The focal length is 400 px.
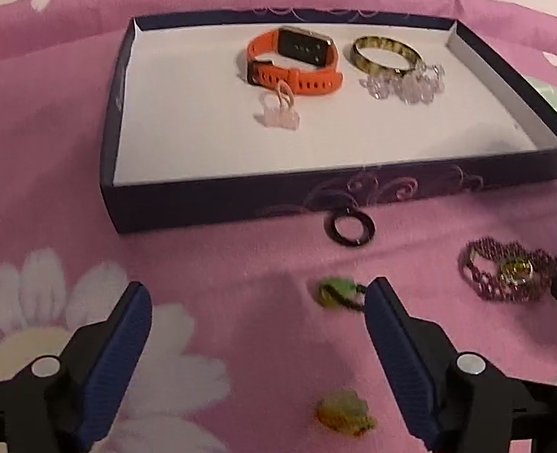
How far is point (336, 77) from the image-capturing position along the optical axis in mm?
245

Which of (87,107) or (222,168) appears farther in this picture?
(87,107)

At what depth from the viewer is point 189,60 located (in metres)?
0.269

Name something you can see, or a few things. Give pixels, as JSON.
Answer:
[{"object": "clear bead bracelet", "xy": [402, 85]}, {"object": "orange watch", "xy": [294, 62]}, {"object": "black ring", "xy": [349, 228]}, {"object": "purple bead bracelet", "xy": [508, 276]}, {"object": "pink hair tie", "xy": [284, 110]}, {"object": "brown bangle", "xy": [382, 53]}]

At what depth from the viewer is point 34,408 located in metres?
0.061

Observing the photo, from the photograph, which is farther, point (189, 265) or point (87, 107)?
point (87, 107)

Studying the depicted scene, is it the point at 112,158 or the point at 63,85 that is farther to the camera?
the point at 63,85

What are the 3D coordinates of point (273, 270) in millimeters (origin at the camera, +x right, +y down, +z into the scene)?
(-2, 19, 172)

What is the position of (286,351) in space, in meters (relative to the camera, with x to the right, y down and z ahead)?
(0.004, 0.048, 0.149)

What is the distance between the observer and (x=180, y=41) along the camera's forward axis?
0.278 metres

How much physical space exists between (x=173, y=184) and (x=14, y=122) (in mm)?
153

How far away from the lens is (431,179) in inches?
7.54

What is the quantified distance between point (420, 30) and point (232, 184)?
267 millimetres

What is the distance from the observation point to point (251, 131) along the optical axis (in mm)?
226

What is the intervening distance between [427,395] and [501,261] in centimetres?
13.9

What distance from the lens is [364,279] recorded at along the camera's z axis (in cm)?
17.2

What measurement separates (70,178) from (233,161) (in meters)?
0.090

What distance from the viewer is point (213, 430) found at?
12.6 centimetres
